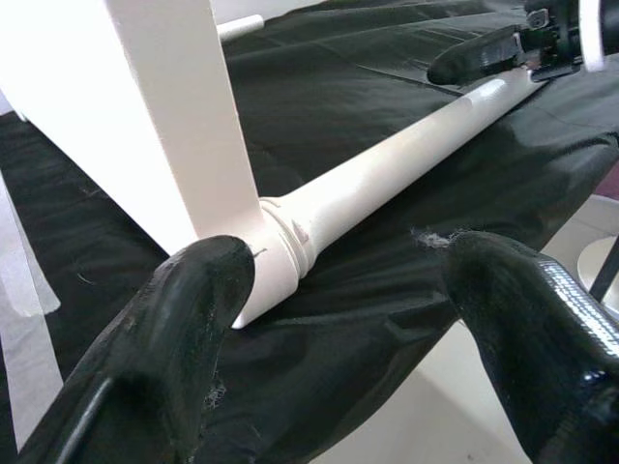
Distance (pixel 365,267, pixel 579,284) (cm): 18.4
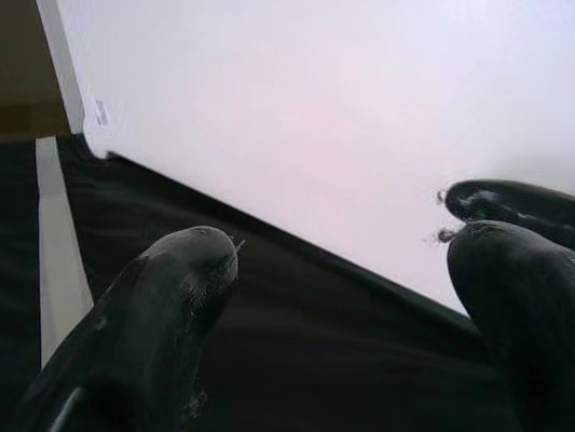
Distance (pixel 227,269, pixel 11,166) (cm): 82.4
